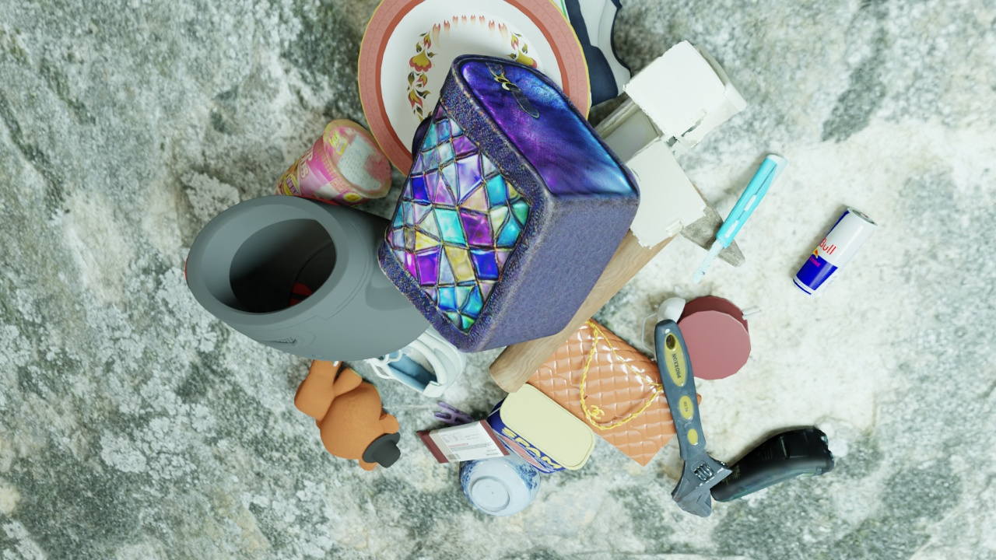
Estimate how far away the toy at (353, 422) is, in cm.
93.0
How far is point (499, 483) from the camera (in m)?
0.915
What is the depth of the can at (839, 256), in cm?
71.8
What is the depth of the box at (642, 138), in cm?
62.5
